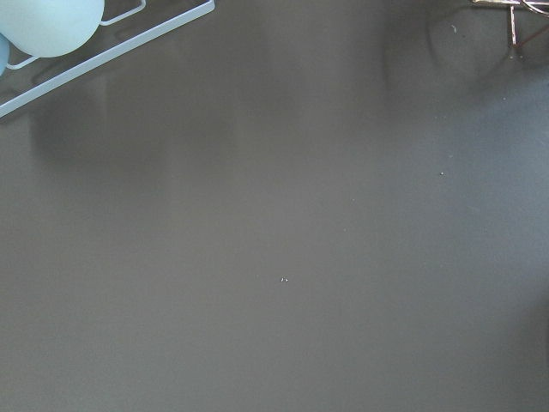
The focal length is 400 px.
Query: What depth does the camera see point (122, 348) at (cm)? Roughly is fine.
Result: 35 centimeters
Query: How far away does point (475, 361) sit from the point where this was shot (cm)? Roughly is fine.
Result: 36 centimeters
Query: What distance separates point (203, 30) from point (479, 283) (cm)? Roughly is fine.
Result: 34 centimeters
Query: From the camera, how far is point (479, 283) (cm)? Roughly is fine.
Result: 36 centimeters
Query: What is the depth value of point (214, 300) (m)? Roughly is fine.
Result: 0.35 meters
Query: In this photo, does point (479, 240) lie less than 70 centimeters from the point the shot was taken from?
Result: yes
